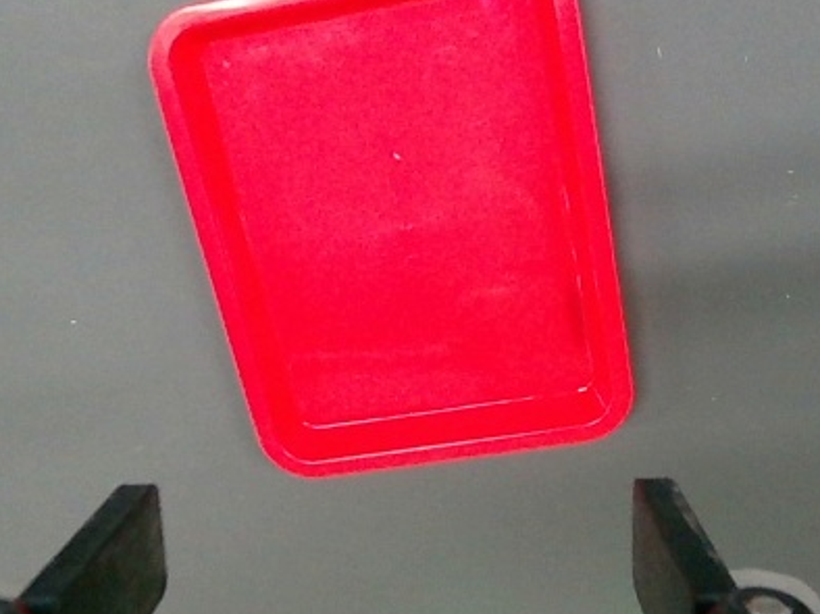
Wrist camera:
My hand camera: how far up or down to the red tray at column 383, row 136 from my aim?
Up 9.1 cm

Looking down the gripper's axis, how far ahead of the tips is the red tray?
~37.0 cm

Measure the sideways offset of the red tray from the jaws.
Left 3.4 cm

